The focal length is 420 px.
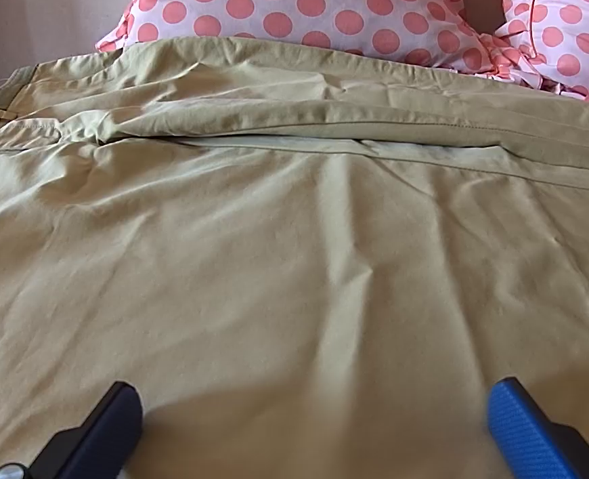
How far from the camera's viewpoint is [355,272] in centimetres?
15.5

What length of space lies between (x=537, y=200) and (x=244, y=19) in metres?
0.333

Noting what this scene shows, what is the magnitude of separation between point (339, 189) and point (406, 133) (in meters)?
0.072

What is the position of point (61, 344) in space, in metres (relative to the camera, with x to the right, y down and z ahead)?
(-0.084, 0.035, 0.128)

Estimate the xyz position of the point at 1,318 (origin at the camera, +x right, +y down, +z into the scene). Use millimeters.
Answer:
(-119, 29, 135)

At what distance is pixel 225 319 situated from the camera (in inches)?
5.47

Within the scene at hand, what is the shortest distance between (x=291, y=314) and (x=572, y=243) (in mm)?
138

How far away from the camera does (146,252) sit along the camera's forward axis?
17.0 centimetres

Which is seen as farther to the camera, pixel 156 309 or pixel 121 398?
pixel 156 309

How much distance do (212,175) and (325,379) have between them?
13.6cm

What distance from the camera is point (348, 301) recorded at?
0.144m

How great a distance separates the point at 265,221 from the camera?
18.4 centimetres

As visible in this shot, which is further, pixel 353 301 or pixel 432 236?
pixel 432 236

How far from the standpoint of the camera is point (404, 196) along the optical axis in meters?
0.198

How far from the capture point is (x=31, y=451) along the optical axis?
0.307 feet

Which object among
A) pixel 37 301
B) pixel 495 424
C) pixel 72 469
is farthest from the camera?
pixel 37 301

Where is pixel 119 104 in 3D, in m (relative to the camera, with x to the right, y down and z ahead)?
(-0.151, -0.118, 0.324)

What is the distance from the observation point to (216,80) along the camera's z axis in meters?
0.372

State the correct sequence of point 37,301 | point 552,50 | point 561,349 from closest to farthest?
point 561,349 < point 37,301 < point 552,50

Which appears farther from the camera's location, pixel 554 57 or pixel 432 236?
pixel 554 57

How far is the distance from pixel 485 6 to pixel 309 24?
293mm

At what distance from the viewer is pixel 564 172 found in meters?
0.221

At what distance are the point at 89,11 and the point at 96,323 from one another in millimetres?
645
